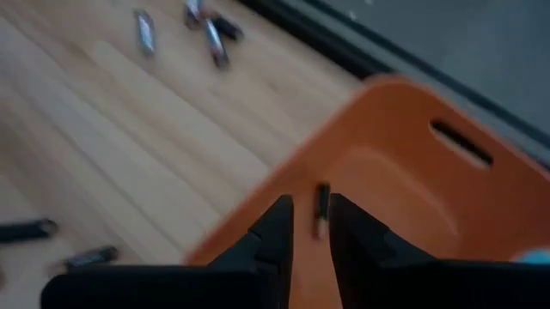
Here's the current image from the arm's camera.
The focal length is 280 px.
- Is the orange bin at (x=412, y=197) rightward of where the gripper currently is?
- yes
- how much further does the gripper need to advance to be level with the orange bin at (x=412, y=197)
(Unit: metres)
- roughly 0.109 metres
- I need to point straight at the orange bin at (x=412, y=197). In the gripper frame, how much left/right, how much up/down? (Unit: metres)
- right 0.103 metres, down 0.059 metres
